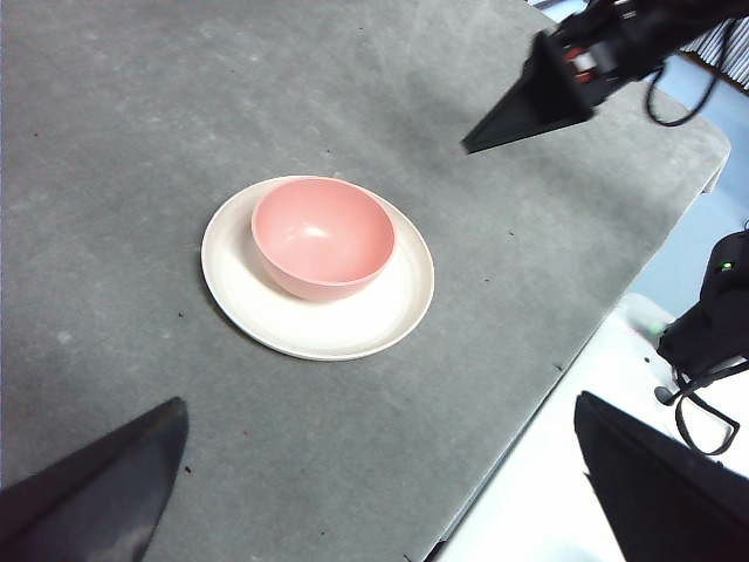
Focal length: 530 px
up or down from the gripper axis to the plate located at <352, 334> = Down
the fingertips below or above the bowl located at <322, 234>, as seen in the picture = Below
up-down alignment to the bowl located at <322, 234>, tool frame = Down 2.5 inches
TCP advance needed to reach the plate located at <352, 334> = 11.6 inches
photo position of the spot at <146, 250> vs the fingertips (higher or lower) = Higher
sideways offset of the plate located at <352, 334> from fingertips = Left 1.0 inches
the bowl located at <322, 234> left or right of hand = Left
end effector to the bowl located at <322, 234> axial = 14.9 inches
